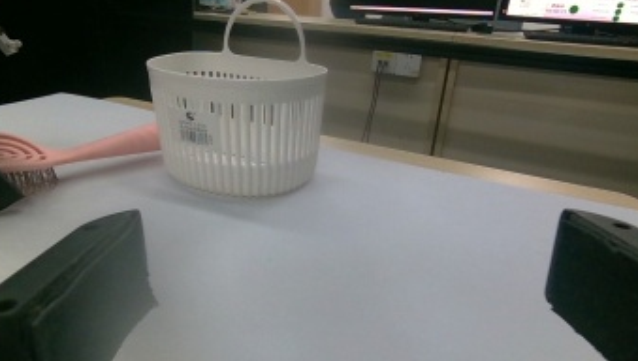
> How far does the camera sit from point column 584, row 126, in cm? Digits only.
133.6
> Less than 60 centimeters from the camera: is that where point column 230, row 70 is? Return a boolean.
True
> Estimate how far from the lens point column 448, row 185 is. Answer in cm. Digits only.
39.1
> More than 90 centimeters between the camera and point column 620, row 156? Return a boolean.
True
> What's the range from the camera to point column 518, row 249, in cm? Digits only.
29.7
